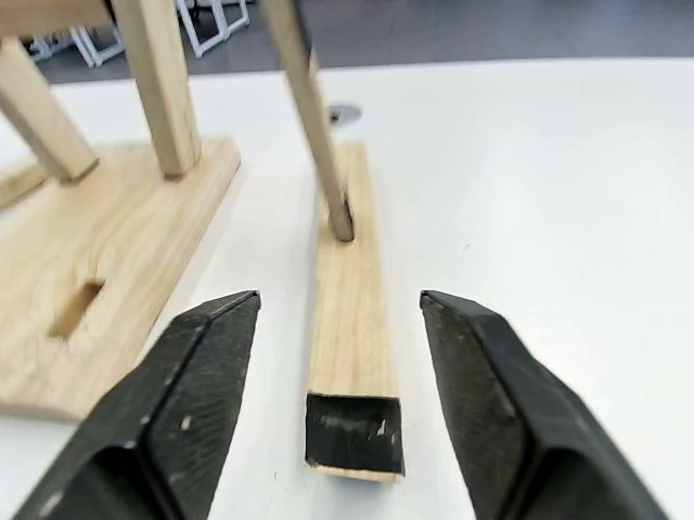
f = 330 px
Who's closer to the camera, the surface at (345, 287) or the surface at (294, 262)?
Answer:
the surface at (345, 287)
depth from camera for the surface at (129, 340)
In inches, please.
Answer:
about 6.4 inches
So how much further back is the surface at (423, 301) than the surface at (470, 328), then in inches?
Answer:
about 1.2 inches
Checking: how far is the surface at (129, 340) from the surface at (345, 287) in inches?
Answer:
about 4.3 inches
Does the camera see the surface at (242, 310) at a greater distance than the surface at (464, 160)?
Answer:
no
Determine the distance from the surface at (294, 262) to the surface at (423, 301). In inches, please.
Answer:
about 4.8 inches
